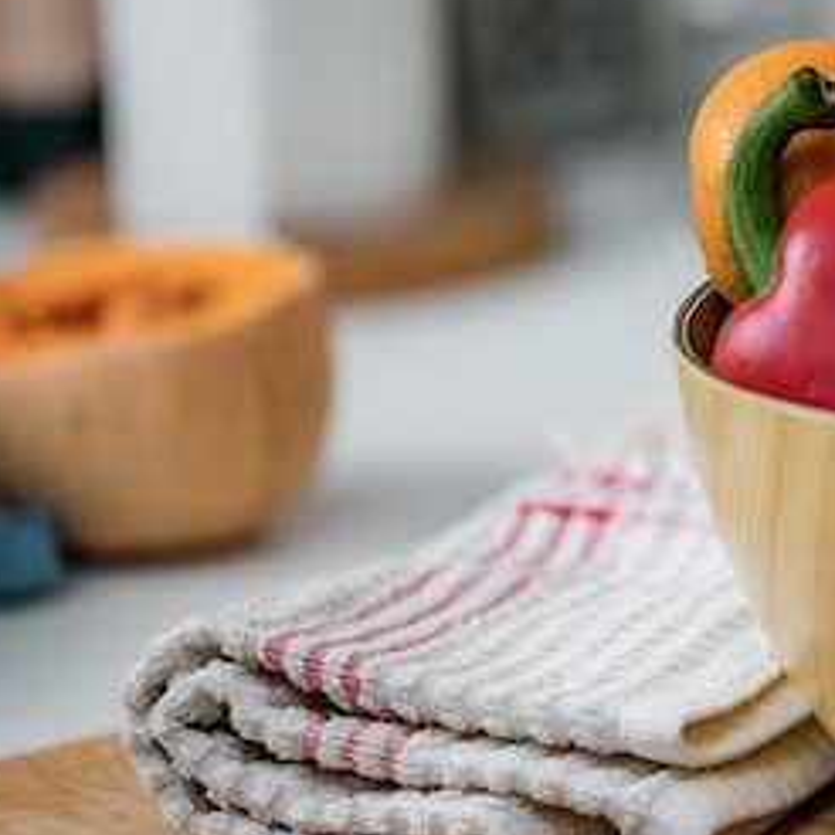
camera-to-folded cloth napkin distance (feet):
3.7
lens-to-spot at (22,643) distance (feet):
4.9
the spot at (497,592) z-depth (feet):
4.1
direct distance the spot at (22,643)–the folded cloth napkin near (490,700) (feet):
1.3
